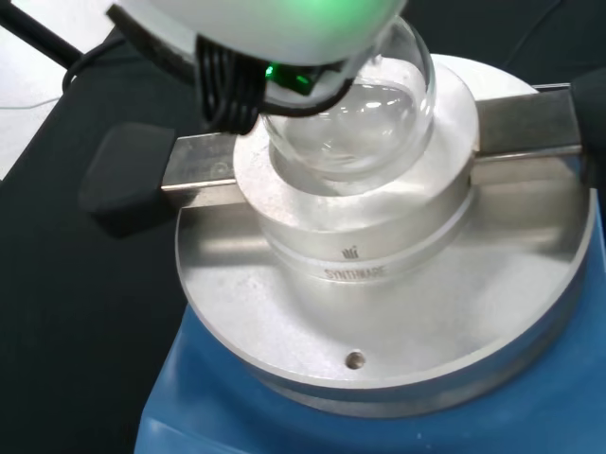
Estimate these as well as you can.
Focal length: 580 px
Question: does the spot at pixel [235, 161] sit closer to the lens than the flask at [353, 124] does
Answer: nope

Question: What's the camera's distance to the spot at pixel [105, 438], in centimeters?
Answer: roughly 26.5 centimeters

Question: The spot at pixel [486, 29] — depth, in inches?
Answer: roughly 14.7 inches

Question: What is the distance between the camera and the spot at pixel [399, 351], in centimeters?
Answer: roughly 16.5 centimeters

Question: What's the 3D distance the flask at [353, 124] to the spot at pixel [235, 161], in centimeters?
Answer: roughly 4.8 centimeters

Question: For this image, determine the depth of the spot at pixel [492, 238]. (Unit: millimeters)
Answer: roughly 178 millimeters

